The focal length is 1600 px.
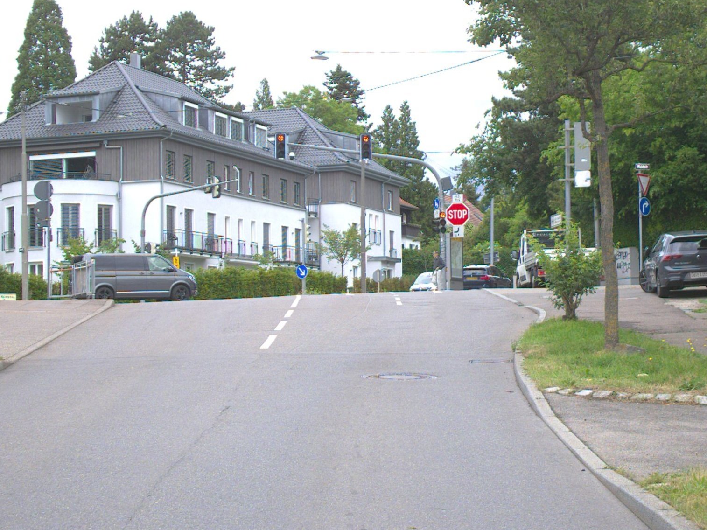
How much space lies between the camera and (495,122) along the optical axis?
72595 mm

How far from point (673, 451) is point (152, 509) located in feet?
13.5

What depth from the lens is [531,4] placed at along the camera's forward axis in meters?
16.9

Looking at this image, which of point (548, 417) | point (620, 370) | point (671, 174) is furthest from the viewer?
point (671, 174)

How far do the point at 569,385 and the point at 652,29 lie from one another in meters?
4.01

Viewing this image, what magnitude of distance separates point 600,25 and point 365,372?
15.3 ft

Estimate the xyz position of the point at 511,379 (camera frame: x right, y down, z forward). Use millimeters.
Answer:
(1705, 1232, 17308)

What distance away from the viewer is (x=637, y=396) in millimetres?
14417

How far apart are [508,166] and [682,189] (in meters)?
20.0

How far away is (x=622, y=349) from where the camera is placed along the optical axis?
18508 mm

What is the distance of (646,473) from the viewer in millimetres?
10281

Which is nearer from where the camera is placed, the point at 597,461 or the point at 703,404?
the point at 597,461

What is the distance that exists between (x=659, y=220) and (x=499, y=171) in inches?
672

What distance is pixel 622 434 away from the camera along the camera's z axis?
12.4m

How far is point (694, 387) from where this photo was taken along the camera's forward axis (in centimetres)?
1480

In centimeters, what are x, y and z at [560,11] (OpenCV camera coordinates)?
(235, -286, 1818)

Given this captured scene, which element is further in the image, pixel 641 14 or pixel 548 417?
pixel 641 14

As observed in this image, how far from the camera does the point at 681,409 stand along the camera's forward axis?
1396 centimetres

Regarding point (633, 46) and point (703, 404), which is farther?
point (633, 46)

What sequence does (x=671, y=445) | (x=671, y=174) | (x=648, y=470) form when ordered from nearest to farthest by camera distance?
(x=648, y=470) → (x=671, y=445) → (x=671, y=174)

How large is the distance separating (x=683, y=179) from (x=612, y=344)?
3415 cm

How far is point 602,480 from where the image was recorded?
10.3 meters

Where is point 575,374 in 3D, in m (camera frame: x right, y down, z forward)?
(2.25, 1.10, 16.19)
